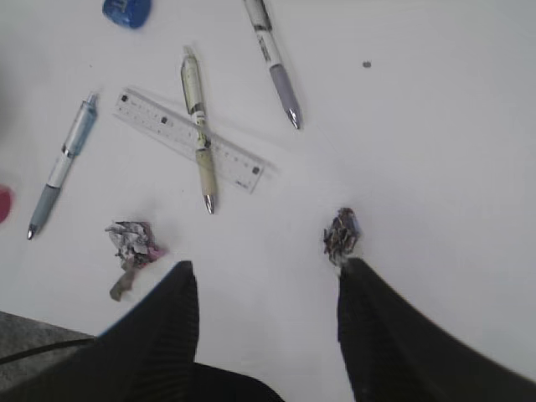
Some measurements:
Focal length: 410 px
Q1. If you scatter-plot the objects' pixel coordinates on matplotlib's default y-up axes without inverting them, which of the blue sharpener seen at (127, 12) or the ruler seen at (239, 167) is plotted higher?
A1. the ruler

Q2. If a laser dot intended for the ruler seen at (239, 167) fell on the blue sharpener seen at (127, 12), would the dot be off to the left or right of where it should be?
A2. left

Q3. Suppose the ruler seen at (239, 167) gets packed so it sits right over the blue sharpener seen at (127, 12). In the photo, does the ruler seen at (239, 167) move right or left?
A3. left

